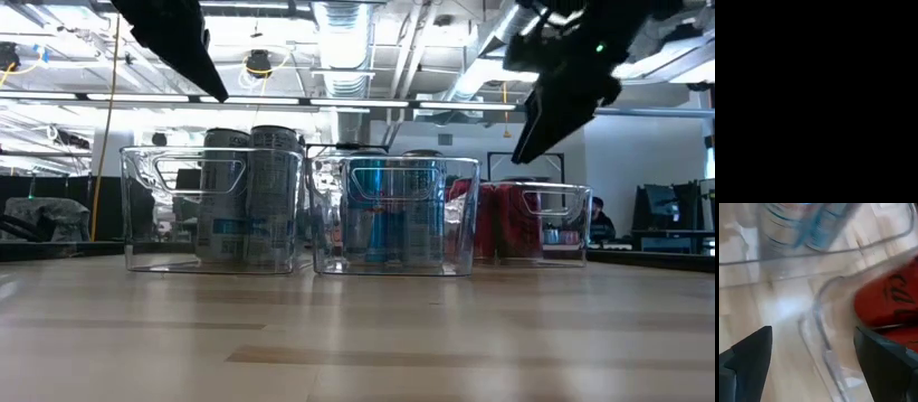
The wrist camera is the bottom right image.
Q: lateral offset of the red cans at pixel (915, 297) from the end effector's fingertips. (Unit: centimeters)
right 10.0
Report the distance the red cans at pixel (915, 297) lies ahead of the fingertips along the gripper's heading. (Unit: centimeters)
6.1
